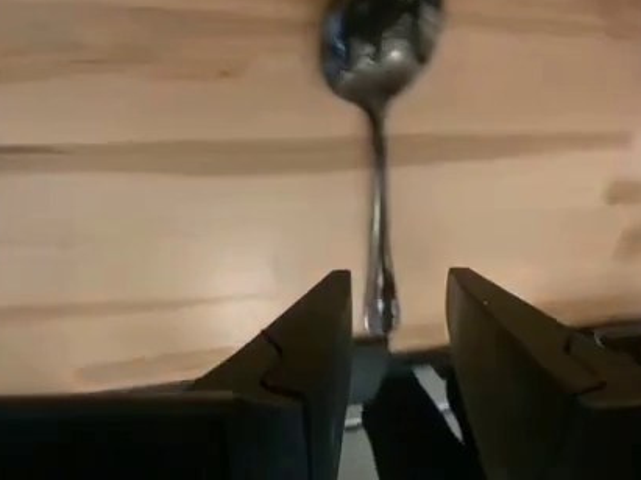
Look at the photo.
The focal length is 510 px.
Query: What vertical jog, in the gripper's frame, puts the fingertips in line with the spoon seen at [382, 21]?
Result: 56mm up.
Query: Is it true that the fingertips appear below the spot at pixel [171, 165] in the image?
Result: Yes.
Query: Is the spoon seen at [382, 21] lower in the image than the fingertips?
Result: No.
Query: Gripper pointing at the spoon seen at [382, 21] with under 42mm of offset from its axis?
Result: No.
